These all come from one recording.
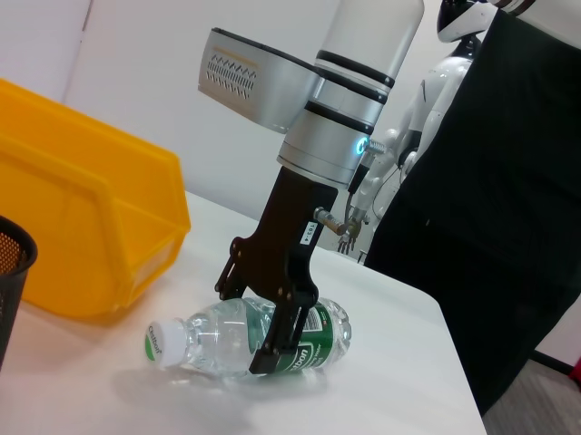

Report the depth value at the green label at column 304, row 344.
42.8 cm

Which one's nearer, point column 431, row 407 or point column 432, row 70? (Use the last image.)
point column 431, row 407

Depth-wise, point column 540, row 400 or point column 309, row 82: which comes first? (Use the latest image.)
point column 309, row 82

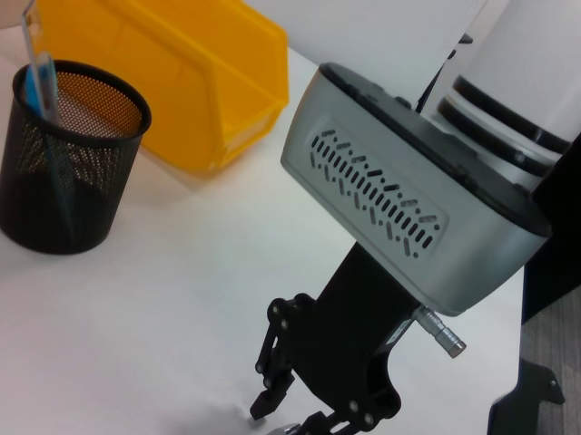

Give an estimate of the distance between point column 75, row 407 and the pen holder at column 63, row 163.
14.3 cm

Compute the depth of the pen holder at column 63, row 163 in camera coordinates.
33.6 cm

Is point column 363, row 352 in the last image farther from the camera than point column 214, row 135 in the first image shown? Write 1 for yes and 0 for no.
0

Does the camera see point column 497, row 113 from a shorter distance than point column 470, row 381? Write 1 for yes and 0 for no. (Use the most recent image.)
1

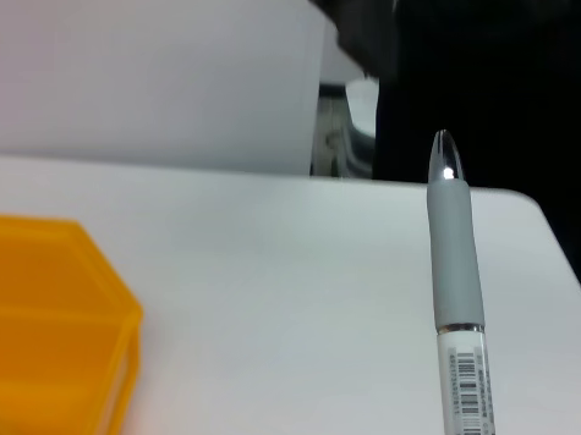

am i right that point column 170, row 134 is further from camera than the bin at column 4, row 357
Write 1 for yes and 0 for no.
1

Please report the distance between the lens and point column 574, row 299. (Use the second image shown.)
229.0 cm

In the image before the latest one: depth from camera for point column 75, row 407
31.1 cm

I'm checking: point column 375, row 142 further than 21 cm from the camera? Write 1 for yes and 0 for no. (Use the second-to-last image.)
0

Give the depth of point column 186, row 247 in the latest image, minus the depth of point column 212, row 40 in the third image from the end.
31.8 cm

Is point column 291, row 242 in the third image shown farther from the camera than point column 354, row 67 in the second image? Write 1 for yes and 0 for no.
0

